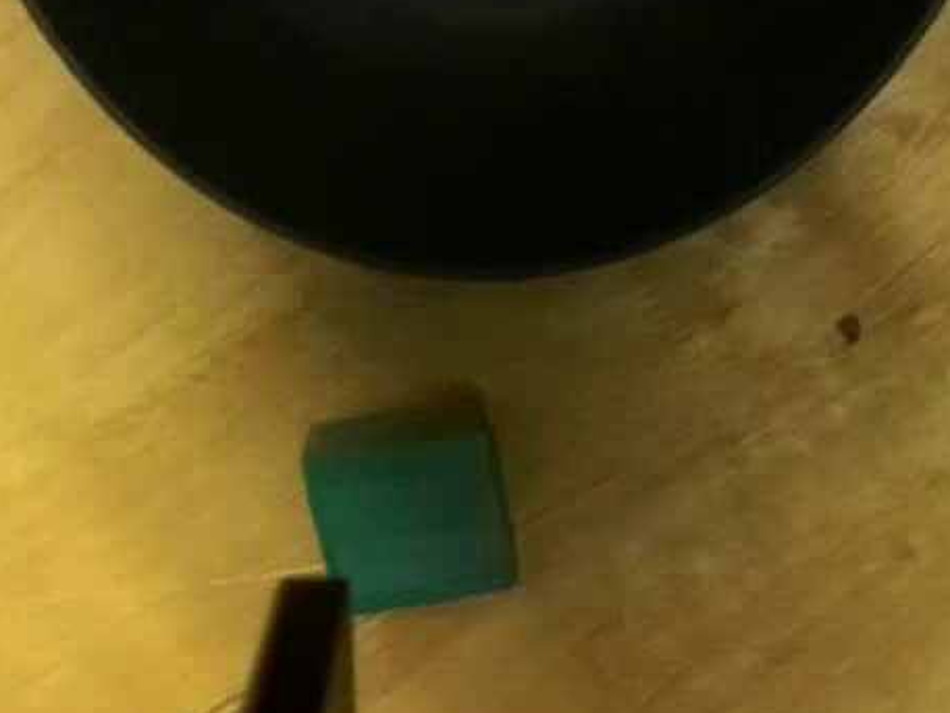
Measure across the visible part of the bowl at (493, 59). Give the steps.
Real size: about 14.6 cm
Edges: (50, 44), (917, 44)
Apparent size = 917 - 50 = 867 px
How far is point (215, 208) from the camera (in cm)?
34.4
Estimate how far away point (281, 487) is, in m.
0.368
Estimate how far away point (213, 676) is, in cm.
38.6
